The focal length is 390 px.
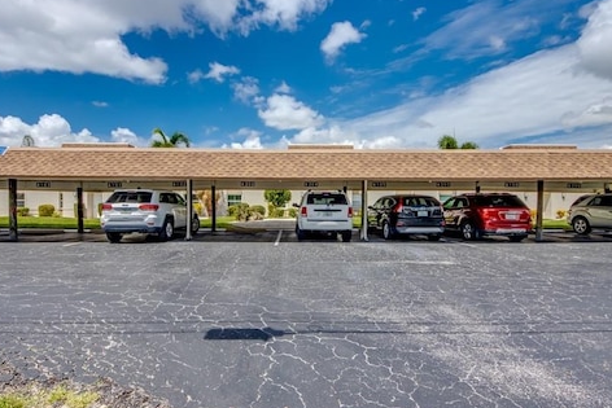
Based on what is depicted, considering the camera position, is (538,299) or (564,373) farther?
(538,299)

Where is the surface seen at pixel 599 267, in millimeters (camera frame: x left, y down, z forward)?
(-6835, 1487, 9317)

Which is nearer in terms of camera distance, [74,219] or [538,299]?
[538,299]

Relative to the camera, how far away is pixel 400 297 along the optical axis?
260 inches

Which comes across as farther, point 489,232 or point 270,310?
point 489,232

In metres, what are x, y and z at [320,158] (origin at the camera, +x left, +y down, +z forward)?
(-0.52, -1.65, 14.21)

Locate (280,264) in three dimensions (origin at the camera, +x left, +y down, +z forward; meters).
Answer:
(0.63, 1.50, 9.49)

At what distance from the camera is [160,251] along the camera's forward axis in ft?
37.4

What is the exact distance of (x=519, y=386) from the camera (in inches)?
143

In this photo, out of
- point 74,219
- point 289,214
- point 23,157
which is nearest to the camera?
point 23,157

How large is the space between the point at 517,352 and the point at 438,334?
2.82 feet

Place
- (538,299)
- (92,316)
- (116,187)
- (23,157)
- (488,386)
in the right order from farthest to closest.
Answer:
1. (116,187)
2. (23,157)
3. (538,299)
4. (92,316)
5. (488,386)

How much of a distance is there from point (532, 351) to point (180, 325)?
4218 millimetres

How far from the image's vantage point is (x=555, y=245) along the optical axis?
13.5 m

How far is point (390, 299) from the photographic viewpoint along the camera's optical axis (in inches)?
253

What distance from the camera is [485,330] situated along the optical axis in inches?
198

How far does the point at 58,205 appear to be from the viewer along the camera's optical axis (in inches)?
1260

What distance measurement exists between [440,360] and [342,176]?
10.00 m

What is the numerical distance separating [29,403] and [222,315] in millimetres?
2598

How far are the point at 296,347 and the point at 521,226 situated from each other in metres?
12.1

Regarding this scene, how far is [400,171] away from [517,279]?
6651 mm

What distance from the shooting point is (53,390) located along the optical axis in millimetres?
3377

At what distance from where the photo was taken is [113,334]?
15.4ft
